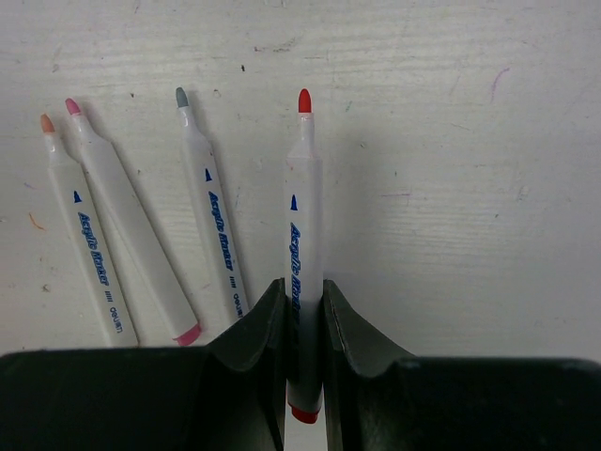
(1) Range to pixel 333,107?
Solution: ~5.5 inches
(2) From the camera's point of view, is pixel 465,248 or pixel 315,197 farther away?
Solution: pixel 465,248
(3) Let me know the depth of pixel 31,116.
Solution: ~5.9 inches
